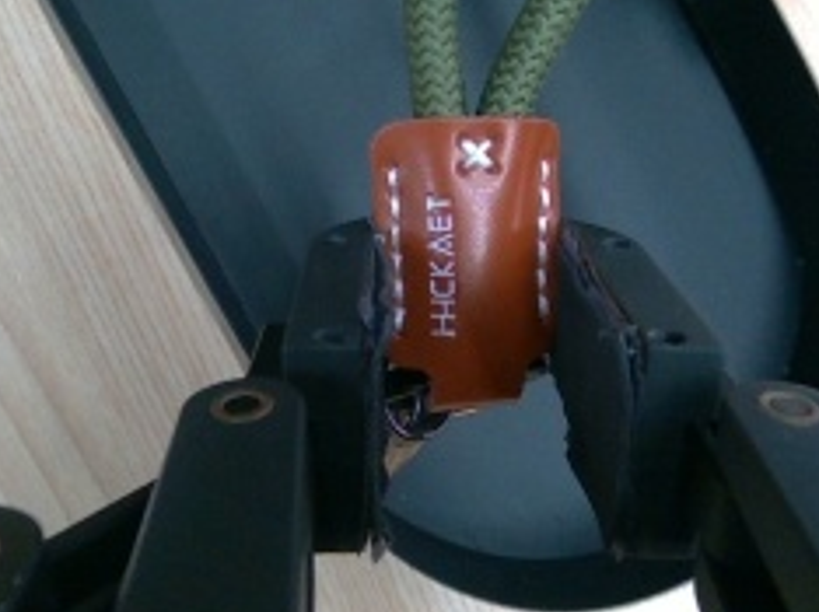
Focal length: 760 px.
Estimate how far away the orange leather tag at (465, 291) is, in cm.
9.8
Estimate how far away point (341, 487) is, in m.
0.08
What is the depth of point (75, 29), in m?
0.20
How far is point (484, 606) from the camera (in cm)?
20.7
